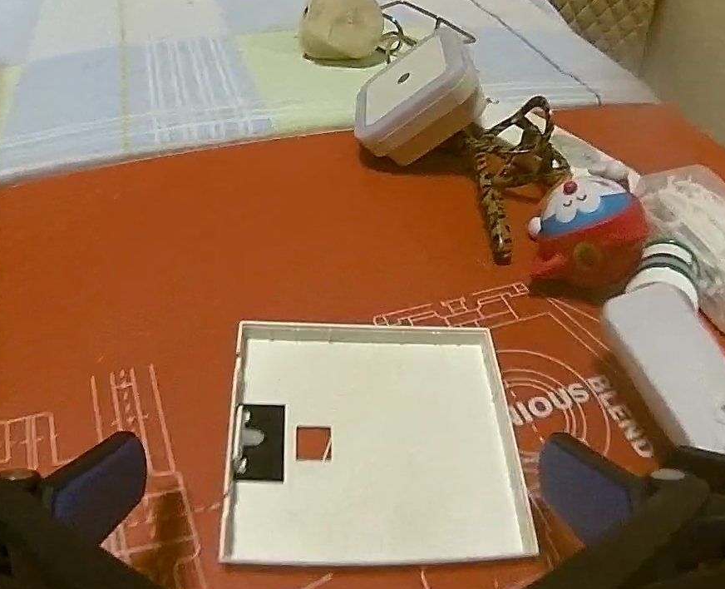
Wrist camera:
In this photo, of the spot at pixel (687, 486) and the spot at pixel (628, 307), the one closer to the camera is the spot at pixel (687, 486).
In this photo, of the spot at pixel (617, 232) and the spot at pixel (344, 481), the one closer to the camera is the spot at pixel (344, 481).
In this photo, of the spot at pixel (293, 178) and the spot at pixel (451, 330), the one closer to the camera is the spot at pixel (451, 330).
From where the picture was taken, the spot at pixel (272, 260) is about 24.5 cm away.
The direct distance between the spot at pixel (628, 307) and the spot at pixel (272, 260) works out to 13.6 cm.
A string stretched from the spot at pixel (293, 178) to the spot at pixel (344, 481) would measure 15.6 cm.
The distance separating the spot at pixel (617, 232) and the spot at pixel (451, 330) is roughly 7.5 cm.
